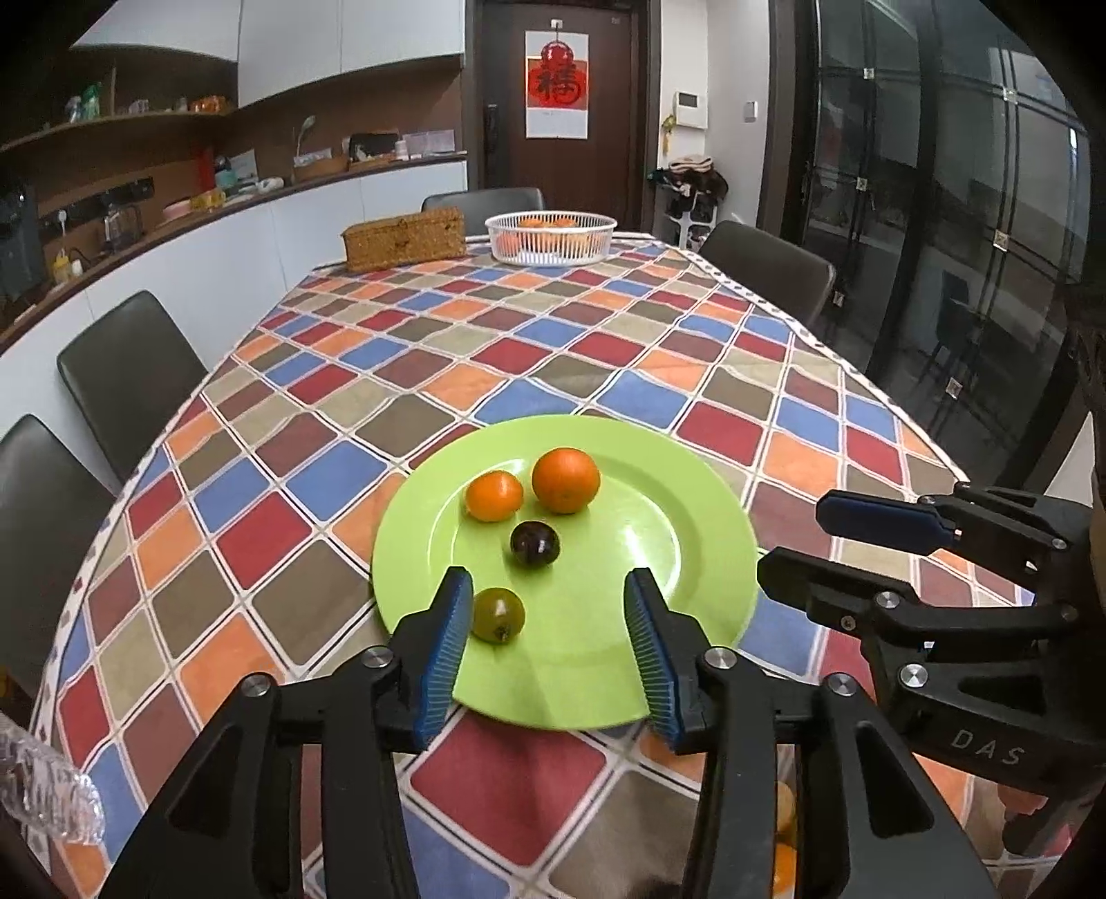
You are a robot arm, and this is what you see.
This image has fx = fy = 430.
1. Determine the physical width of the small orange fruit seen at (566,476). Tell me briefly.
39 mm, roughly.
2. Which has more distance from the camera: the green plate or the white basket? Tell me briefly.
Farther: the white basket
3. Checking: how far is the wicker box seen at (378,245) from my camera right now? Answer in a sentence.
Its depth is about 729 mm.
